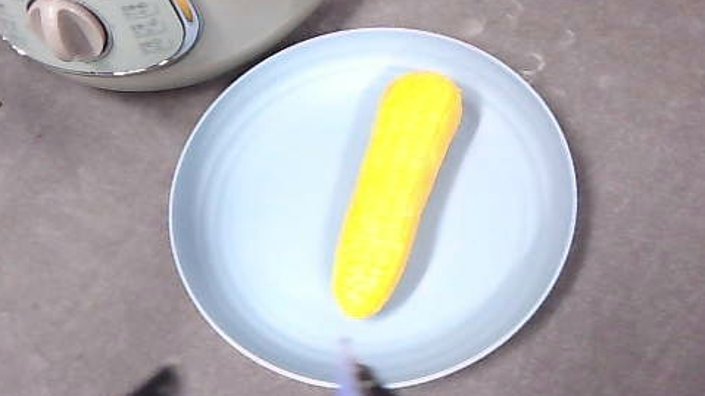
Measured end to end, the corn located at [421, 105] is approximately 131 mm.
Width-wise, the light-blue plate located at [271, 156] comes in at 199 mm.
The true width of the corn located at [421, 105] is 33 mm.
